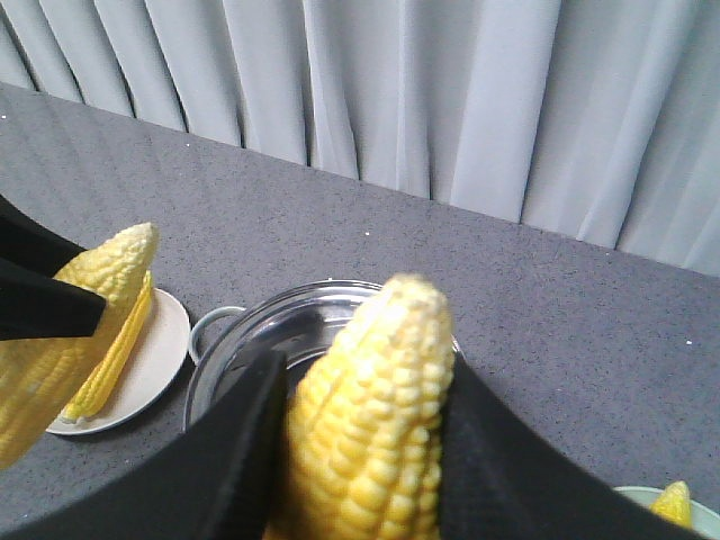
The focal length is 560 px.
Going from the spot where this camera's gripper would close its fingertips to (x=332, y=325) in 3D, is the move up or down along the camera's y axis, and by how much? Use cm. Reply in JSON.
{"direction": "down", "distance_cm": 3.8}

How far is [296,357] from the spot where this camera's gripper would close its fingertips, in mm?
424

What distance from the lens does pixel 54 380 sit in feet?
0.934

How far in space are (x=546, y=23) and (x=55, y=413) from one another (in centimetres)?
53.7

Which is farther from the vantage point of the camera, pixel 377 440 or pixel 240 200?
pixel 240 200

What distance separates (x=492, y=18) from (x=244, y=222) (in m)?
0.428

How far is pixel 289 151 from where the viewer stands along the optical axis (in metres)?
0.892

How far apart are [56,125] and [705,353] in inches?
42.63

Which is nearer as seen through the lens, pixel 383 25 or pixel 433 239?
pixel 383 25

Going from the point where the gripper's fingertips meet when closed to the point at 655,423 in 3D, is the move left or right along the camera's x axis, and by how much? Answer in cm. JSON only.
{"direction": "right", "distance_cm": 29.3}

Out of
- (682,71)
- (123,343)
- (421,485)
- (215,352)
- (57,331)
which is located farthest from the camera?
(123,343)

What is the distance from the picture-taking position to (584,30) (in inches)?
22.23

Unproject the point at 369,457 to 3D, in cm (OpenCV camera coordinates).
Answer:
(0.2, 3.2, 8.7)

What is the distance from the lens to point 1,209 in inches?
11.02

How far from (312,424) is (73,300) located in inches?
8.43

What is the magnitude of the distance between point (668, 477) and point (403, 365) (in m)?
0.537

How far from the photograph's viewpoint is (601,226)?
2.320 ft

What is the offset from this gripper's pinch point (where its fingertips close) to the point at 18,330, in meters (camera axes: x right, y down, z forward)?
(-0.156, 0.005, 0.135)

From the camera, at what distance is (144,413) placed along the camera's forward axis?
60.1 centimetres

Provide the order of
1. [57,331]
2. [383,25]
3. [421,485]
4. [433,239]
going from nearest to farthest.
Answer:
1. [421,485]
2. [57,331]
3. [383,25]
4. [433,239]

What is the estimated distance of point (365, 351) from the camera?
0.098 metres

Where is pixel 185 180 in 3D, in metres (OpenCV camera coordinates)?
(-0.278, -0.117, 0.887)

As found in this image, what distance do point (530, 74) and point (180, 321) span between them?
48.6 centimetres

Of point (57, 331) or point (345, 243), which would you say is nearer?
point (57, 331)

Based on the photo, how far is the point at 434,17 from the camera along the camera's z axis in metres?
0.621

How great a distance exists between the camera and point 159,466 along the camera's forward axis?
7.4cm

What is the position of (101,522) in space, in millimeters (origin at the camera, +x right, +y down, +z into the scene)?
(-28, 29, 60)
